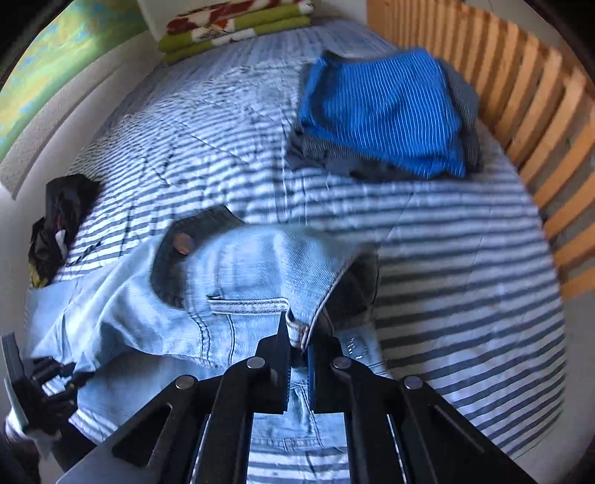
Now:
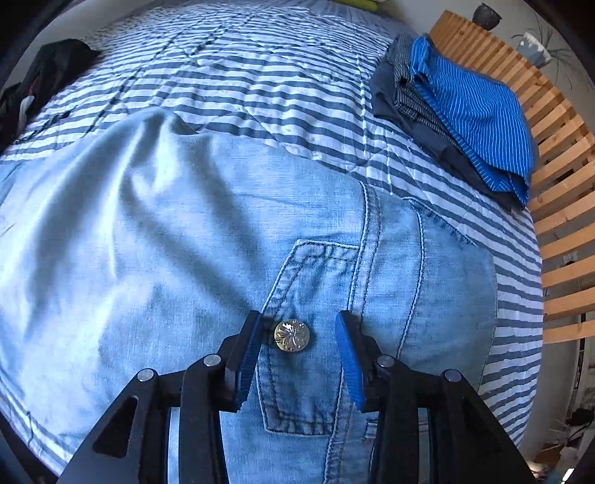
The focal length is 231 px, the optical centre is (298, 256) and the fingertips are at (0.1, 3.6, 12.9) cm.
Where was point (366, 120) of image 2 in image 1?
[286, 180]
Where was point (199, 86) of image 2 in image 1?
[173, 205]
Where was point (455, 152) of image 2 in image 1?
[369, 166]
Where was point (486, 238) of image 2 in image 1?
[436, 228]
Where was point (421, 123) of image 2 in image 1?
[330, 156]
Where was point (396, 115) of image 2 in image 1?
[309, 162]
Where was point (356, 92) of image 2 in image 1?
[277, 156]
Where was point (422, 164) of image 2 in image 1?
[342, 192]
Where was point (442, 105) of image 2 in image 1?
[340, 130]
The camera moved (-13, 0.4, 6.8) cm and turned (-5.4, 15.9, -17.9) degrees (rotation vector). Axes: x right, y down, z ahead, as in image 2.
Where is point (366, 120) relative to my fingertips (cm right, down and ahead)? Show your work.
Same point in image 1: (286, 180)
Lens distortion: too large to triangulate
Estimated depth ≈ 20.6 cm
Right of the camera ≈ 7.2 cm
Down from the camera ≈ -14.4 cm
Offset = (right, down, depth) − fingertips = (7.2, -14.4, 20.6) − (0.1, 3.6, 12.9) = (7.1, -18.0, 7.7) cm
Would closing now pinch that exact spot? no
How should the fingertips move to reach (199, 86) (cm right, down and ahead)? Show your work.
Same point in image 1: (173, 205)
Lens distortion: large, but it has little effect on this depth
Corrected for the turn = (173, 205) rotated by (5.4, -15.9, 17.9) degrees = (100, 110)
Shift in x = 100 − 199 = -99 px
Pixels from centre = 100 − 298 = -198 px
Depth = (focal length × move right − pixels from centre × move ahead) / shift = (231 × (-13) − (-198) × 6.8) / (-99) = (-3003 − (-1346.4)) / (-99) = -1656.6 / (-99) = 16.7 cm
Right of the camera ≈ -9.9 cm
Down from the camera ≈ -16.8 cm
Offset = (right, down, depth) − fingertips = (-9.9, -16.8, 16.7) − (0.1, 3.6, 12.9) = (-10.0, -20.4, 3.8) cm
Would closing now pinch that exact spot? no
